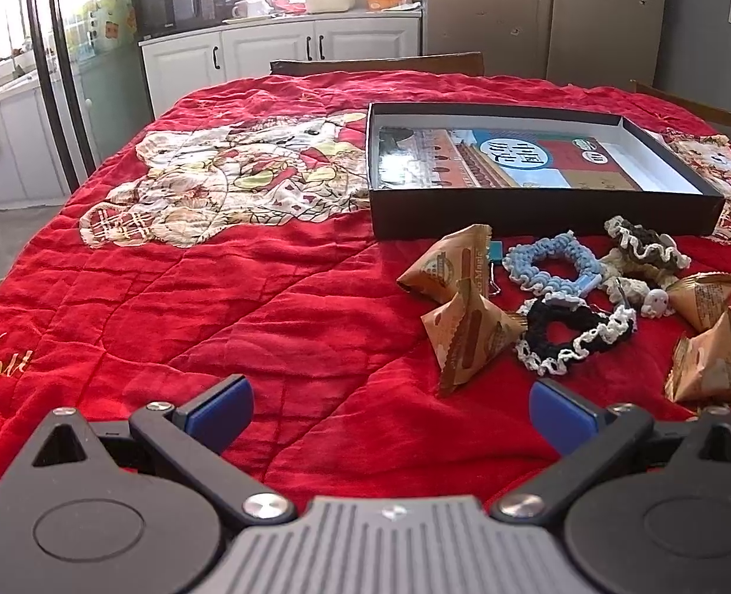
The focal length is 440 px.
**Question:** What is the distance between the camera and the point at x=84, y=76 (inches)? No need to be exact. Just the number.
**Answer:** 61

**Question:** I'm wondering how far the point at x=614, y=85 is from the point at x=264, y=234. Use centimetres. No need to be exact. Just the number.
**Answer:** 160

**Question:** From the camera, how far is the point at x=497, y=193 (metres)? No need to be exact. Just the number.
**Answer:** 0.29

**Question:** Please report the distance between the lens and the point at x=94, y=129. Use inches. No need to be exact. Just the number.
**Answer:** 67

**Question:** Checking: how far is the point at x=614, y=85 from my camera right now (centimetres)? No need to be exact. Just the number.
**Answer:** 132

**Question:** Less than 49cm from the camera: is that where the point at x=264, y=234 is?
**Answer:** Yes

